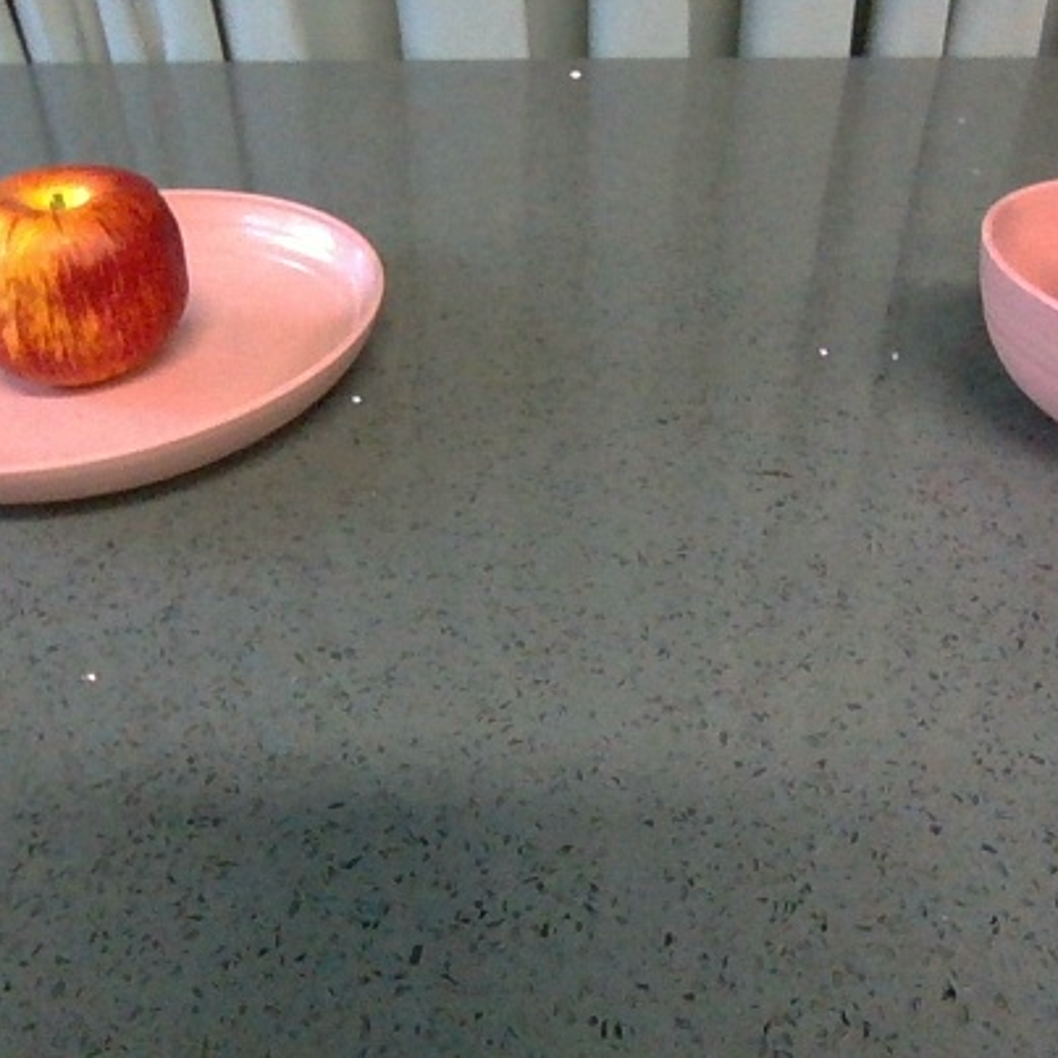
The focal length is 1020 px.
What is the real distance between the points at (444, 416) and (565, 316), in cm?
8.3
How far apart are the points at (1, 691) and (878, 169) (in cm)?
46.8
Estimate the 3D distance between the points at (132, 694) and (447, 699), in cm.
7.6
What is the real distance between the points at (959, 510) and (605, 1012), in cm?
18.2
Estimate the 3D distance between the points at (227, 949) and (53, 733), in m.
0.073
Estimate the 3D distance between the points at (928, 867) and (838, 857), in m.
0.018
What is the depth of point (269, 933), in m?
0.197
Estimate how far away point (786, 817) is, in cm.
21.8
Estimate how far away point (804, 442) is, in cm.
33.0
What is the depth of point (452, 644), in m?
0.259
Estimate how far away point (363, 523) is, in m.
0.299
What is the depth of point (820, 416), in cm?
34.3
